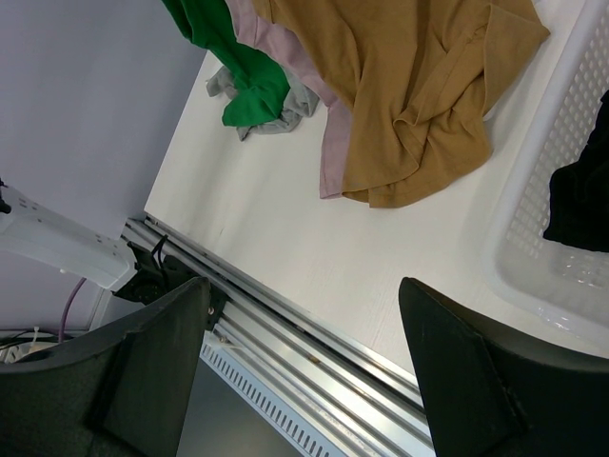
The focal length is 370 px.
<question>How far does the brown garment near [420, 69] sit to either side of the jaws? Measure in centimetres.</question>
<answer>right: 14.5 cm</answer>
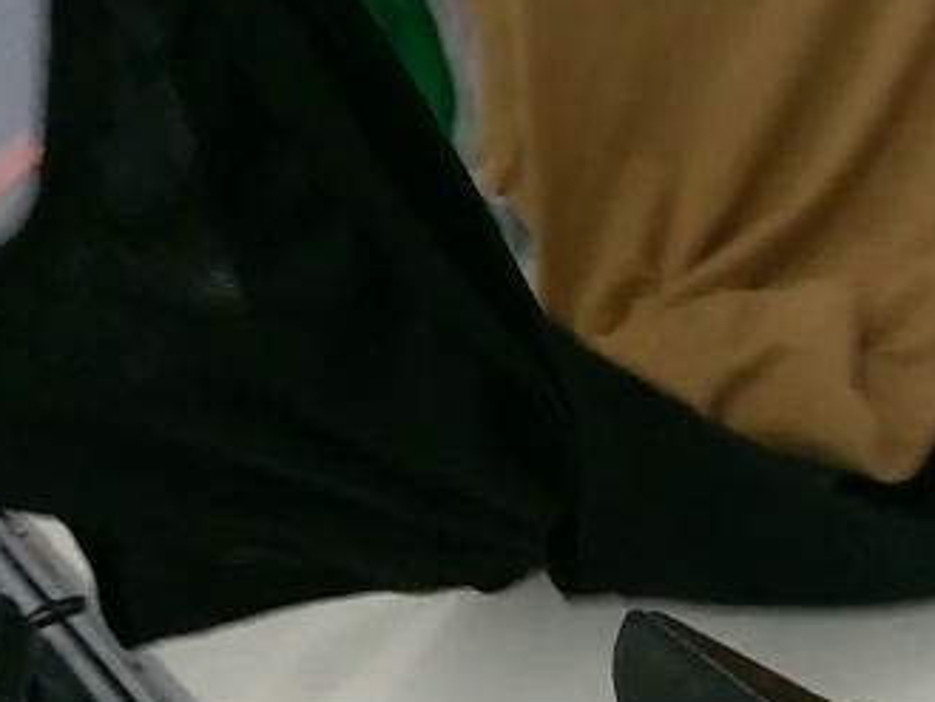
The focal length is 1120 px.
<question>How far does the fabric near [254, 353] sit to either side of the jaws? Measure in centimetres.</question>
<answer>left: 1.3 cm</answer>
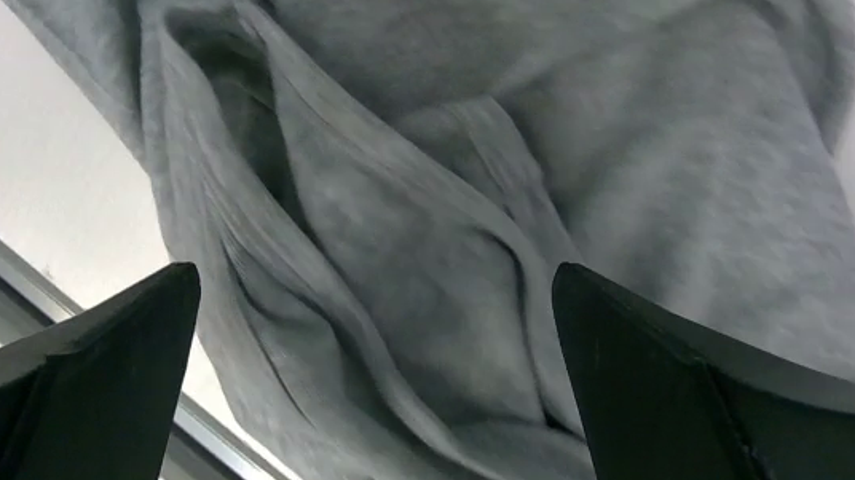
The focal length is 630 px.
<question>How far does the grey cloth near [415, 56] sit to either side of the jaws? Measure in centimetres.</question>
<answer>right: 1.2 cm</answer>
